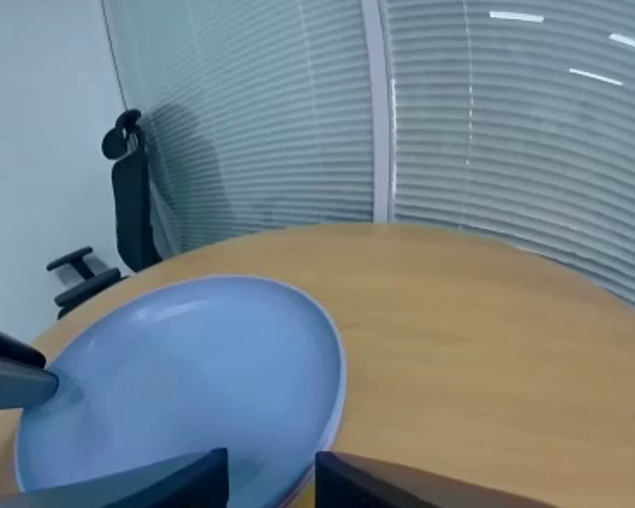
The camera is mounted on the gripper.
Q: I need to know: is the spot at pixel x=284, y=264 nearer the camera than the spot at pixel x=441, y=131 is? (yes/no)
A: yes
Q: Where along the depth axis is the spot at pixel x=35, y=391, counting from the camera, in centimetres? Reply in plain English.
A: Approximately 10.1 cm.
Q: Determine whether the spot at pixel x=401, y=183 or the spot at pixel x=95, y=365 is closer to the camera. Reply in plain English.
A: The spot at pixel x=95, y=365 is the nearer one.
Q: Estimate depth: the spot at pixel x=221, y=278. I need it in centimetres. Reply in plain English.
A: Estimated at 22.5 cm.
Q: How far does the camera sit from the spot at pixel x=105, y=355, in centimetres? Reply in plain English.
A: 16.8 cm or so.
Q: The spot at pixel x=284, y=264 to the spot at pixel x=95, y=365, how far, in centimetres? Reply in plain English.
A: About 29.9 cm apart.
